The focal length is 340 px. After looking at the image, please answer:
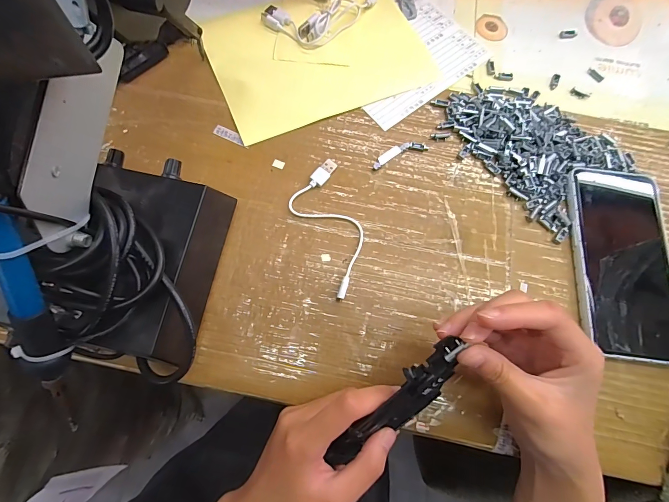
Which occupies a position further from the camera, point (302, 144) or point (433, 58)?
point (433, 58)

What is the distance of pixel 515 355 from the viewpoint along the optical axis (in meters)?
0.239

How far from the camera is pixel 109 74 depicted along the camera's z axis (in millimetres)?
184

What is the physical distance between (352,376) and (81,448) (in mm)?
535

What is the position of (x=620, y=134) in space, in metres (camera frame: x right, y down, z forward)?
(0.285, -0.117, 0.348)

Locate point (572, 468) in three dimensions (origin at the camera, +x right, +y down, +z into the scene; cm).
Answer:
(14.0, 12.8, 21.1)

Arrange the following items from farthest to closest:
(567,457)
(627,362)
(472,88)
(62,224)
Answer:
(472,88)
(627,362)
(567,457)
(62,224)

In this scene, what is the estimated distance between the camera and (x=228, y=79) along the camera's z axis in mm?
338

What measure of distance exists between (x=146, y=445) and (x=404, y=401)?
31.68 inches

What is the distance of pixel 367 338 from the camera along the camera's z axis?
0.277m

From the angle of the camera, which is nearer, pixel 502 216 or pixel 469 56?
pixel 502 216

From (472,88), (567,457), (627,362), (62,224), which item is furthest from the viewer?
(472,88)

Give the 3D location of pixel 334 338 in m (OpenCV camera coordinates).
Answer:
(-0.001, 0.069, 0.277)

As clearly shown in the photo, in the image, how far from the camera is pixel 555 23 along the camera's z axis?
1.264 ft

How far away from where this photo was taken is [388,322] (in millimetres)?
283

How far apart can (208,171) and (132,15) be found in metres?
0.133

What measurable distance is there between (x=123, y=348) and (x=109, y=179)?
0.118m

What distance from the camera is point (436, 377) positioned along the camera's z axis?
0.721 ft

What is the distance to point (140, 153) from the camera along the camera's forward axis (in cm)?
30.8

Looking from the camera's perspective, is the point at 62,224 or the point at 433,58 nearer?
the point at 62,224

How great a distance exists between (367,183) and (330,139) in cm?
5.7

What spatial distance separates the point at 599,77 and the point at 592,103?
0.112 ft

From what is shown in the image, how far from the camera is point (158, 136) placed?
31.7cm
